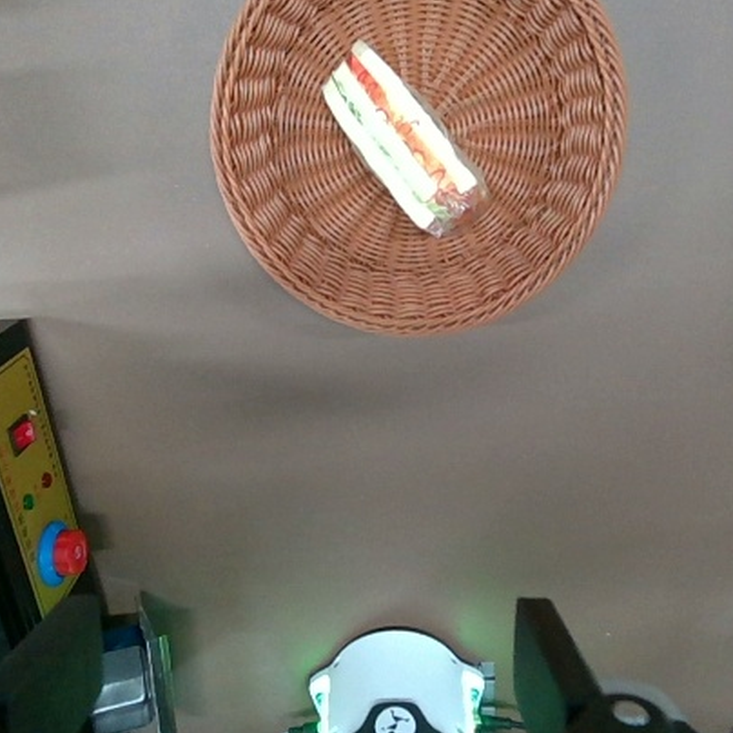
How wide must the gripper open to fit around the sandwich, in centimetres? roughly 5.1 centimetres
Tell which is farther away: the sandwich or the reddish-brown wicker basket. the reddish-brown wicker basket
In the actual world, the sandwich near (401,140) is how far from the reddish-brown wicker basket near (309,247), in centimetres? roughly 13.5 centimetres
